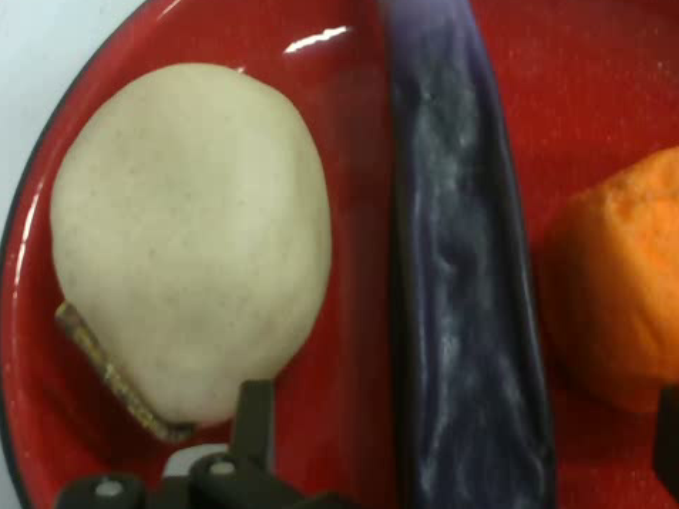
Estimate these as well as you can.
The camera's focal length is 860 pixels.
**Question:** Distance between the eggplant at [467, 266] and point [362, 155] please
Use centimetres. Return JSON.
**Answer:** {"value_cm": 7.3}

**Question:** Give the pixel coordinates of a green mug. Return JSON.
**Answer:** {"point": null}

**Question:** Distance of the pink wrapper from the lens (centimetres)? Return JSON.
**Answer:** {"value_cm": null}

